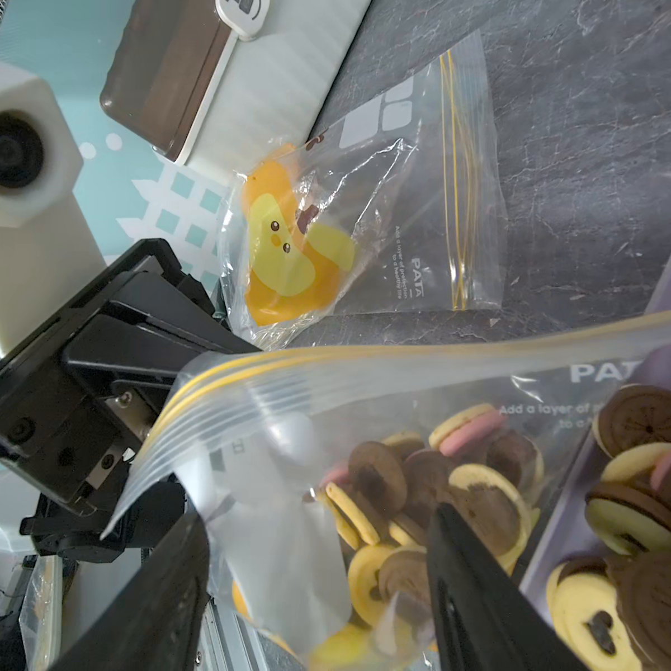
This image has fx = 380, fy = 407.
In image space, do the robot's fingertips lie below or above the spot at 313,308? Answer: In the photo, the robot's fingertips are below the spot at 313,308.
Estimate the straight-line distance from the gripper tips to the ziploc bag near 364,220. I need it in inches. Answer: The ziploc bag near 364,220 is 8.4 inches away.
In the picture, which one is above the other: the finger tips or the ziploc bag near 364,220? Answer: The ziploc bag near 364,220 appears above the finger tips in the picture.
